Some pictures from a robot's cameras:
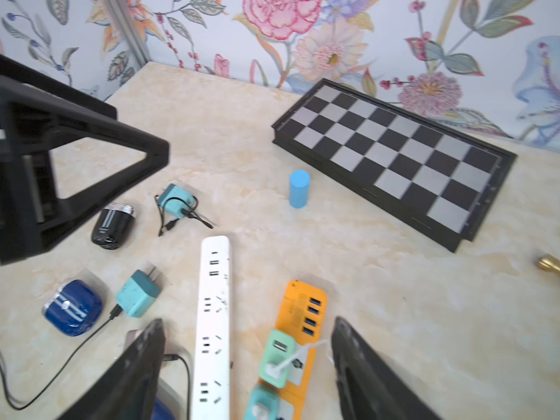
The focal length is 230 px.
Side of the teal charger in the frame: left.
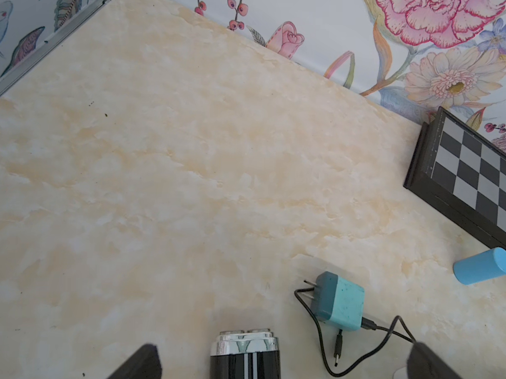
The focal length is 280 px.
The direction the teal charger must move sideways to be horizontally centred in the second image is left.
